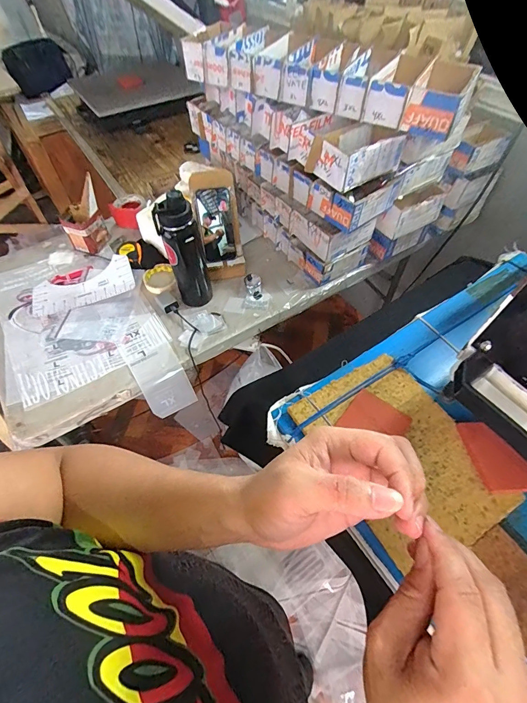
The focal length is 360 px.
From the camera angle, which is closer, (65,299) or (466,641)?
(466,641)

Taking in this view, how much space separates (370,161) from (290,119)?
8.50 inches

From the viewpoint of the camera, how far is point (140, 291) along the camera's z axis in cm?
91.3

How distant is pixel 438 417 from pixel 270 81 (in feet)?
2.507

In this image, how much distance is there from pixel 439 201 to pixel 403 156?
185 mm

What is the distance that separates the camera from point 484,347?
0.322 meters

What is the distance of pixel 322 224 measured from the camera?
34.37 inches

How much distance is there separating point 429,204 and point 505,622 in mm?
890

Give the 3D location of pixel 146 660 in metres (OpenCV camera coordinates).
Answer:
(-0.069, 0.183, 0.211)

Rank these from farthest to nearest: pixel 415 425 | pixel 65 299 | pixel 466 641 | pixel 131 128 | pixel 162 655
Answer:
pixel 131 128, pixel 65 299, pixel 415 425, pixel 162 655, pixel 466 641

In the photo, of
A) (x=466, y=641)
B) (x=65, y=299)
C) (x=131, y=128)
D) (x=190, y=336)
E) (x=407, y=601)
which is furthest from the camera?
(x=131, y=128)

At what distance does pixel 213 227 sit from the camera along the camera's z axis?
0.863 metres

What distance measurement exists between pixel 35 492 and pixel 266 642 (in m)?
0.306

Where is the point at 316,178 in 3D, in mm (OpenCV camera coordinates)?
(114, -368, 759)

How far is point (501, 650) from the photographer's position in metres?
0.171

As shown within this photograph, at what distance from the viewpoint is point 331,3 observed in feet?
2.978

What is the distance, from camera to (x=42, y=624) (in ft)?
0.560

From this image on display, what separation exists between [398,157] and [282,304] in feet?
1.309

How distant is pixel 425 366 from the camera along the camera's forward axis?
539 millimetres

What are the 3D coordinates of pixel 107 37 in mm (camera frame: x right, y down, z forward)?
(-935, -1880, 2132)

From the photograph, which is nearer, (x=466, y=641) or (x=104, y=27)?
(x=466, y=641)

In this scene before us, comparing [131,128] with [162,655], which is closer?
[162,655]

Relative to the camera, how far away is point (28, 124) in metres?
1.893
